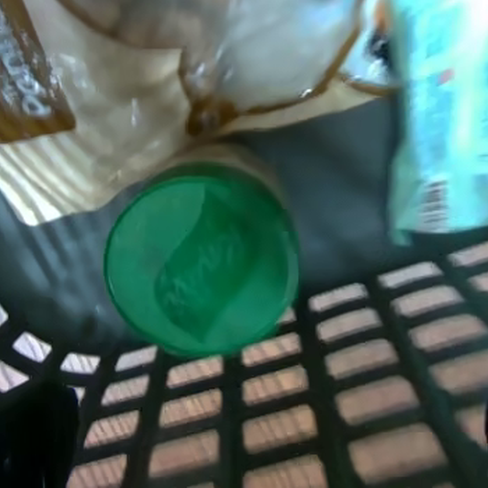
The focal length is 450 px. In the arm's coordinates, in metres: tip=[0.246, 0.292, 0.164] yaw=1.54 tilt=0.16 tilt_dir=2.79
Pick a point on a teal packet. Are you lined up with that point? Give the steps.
Teal packet: at (471, 112)
Going straight down, the gripper lands at: (265, 286)
Gap right in the image ≈ 0.090 m
Gap up in the image ≈ 0.056 m
Image right, in the arm's axes = (cos(yaw), sin(yaw)) = (cos(1.54), sin(1.54)) = (0.031, 1.000)
Image up, in the arm's axes = (-sin(yaw), cos(yaw)) = (-1.000, 0.031)
Move = gap right × image right + gap up × image up = 0.090 × (0.031, 1.000) + 0.056 × (-1.000, 0.031) = (-0.053, 0.092) m
New position = tip + move = (0.246, 0.292) + (-0.053, 0.092) = (0.193, 0.384) m
Distance to move = √((-0.053)² + 0.092²) = 0.106 m
Lined up (within 0.02 m)? 0.106 ≥ 0.02, so no
